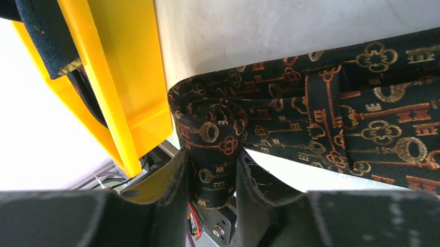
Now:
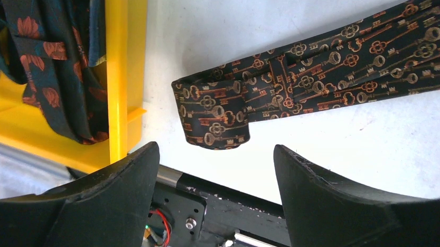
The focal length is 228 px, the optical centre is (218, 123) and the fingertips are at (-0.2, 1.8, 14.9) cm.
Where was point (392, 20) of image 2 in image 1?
out of view
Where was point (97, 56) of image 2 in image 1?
[56, 66]
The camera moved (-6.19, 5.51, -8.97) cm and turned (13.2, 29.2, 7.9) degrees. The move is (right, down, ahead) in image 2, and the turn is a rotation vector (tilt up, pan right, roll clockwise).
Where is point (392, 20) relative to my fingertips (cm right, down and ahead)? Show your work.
Same point in image 1: out of view, so can't triangulate
Estimated depth ≈ 16.8 cm
Right of the camera ≈ 13.0 cm
Down from the camera ≈ -7.7 cm
From the fingertips = (right, down, depth) - fingertips = (13.0, -7.7, 16.8) - (-0.2, 1.8, 14.9) = (13.2, -9.5, 1.9) cm
Would closing now pinch that exact spot? no
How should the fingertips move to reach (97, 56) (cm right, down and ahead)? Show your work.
Same point in image 1: (56, 66)
Lens distortion: small
With the camera's turn undone = (56, 66) rotated by (-13.2, -29.2, -7.9) degrees = (-258, 150)
Disparity in x = -258 - 97 = -355 px
Pixels from centre = -258 - 218 = -476 px
Depth = (focal length · move right - pixels from centre · move ahead) / disparity = (228 · (-6.19) - (-476) · (-8.97)) / (-355) = (-1411.32 - 4269.72) / (-355) = -5681.04 / (-355) = 16.0 cm
Right of the camera = (x - centre x) · depth / focal length = (97 - 218) · 16.0 / 228 = -8.5 cm
Down from the camera = (y - centre y) · depth / focal length = (56 - 123) · 16.0 / 228 = -4.7 cm
From the fingertips = (right, down, depth) - fingertips = (-8.5, -4.7, 16.0) - (-0.2, 1.8, 14.9) = (-8.3, -6.5, 1.1) cm
Would closing now pinch that exact spot? no
